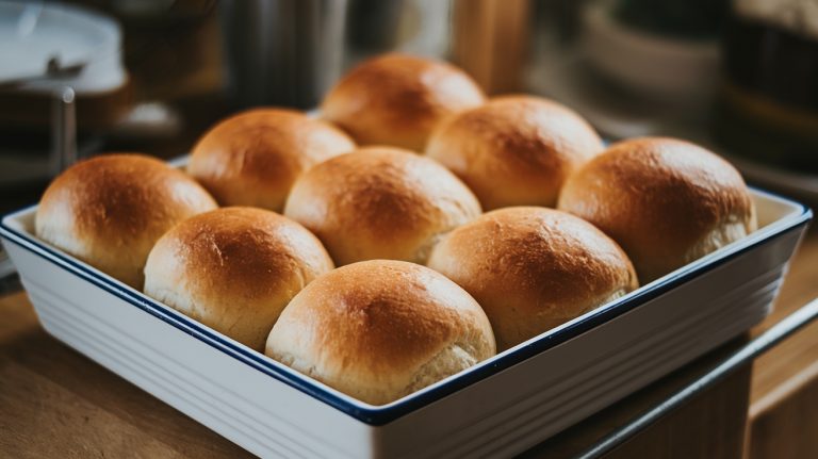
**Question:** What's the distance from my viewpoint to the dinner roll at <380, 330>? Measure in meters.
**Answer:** 0.494

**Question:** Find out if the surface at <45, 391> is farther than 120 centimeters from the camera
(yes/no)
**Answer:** No.

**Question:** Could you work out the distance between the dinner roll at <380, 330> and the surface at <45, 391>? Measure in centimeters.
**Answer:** 14.8

